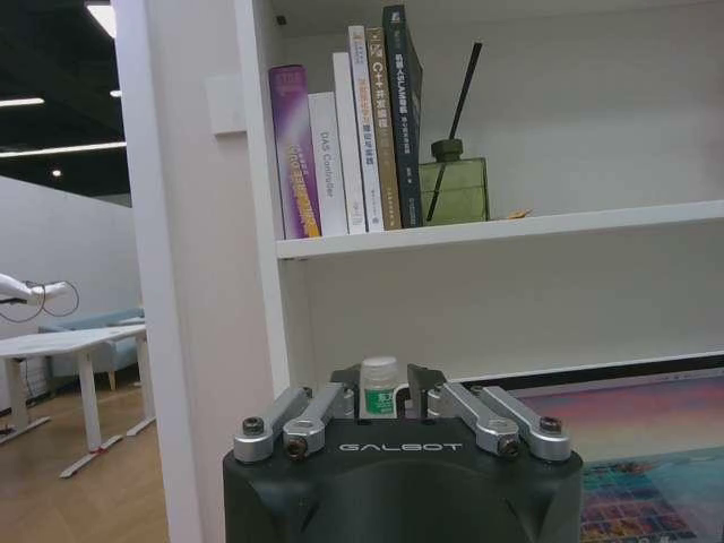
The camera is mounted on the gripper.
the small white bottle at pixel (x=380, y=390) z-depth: 49.0 centimetres
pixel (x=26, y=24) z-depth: 449.0 centimetres
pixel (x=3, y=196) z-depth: 387.5 centimetres
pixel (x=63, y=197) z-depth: 455.7 centimetres
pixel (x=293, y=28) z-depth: 65.8 centimetres
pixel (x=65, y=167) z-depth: 611.9 centimetres
